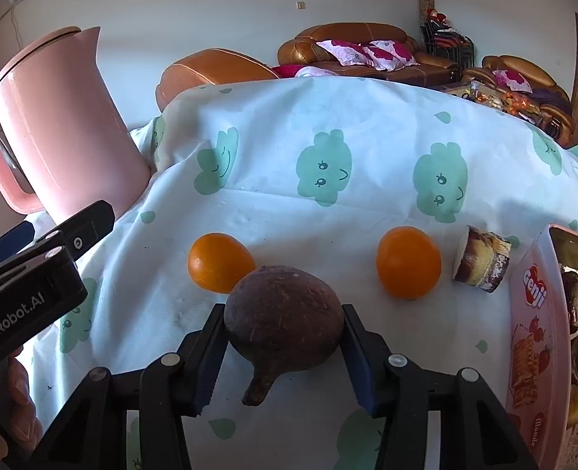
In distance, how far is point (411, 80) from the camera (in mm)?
1855

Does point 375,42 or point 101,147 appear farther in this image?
point 375,42

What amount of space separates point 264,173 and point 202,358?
162 millimetres

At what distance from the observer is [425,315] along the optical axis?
0.120 m

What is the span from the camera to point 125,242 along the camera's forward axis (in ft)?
0.548

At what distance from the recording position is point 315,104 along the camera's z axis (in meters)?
0.204

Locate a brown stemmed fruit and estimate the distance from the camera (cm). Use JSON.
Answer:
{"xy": [283, 324], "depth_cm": 8.6}

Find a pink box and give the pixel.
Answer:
[538,332]

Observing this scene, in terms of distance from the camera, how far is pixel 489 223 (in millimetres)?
150

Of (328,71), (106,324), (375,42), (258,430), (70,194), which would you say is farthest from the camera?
(375,42)

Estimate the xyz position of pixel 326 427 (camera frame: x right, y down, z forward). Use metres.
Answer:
(0.018, 0.085, 0.091)

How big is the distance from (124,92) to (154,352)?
2231 millimetres

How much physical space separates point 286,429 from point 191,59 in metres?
1.360

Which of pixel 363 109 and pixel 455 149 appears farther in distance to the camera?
pixel 363 109

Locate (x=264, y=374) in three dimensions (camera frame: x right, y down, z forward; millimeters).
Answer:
(-9, 52, 86)

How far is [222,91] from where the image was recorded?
0.767ft

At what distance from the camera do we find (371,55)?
1.867 m

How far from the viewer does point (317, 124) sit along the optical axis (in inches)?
7.96

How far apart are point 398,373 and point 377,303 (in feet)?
0.218
